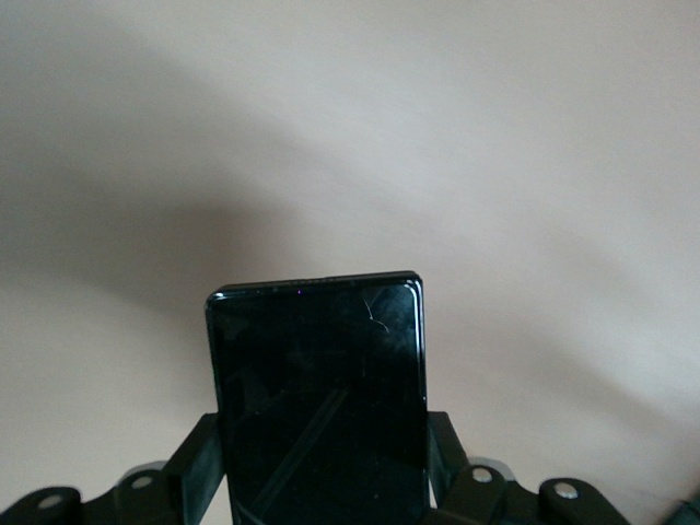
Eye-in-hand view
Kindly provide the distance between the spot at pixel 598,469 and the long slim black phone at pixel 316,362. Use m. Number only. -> 0.422
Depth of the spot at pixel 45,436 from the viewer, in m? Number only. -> 0.281
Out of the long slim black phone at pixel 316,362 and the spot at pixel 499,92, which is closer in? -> long slim black phone at pixel 316,362
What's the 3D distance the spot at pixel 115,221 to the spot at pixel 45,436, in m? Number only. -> 0.159
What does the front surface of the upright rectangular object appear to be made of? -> It appears to be made of glossy glass.
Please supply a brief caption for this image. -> Black smartphone between gripper jaws
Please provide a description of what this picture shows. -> A black smartphone with a dark, cracked screen stands upright between the black jaws of a gripper, against a plain, pale background with soft shadows.
